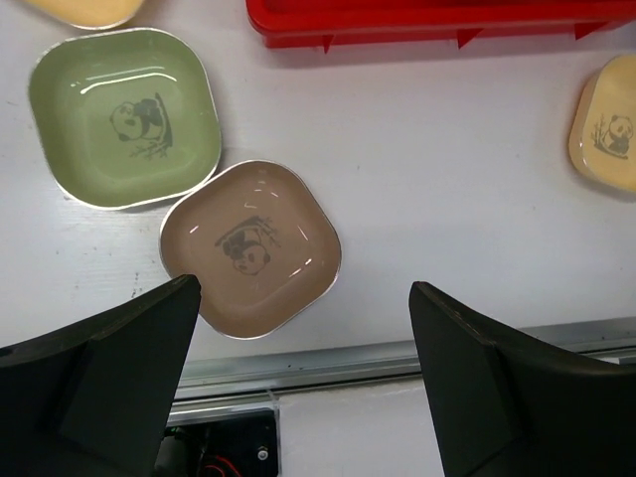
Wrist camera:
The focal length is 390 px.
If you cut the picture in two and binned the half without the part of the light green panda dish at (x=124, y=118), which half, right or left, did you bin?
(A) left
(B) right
B
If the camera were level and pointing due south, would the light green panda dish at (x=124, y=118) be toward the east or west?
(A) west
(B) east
B
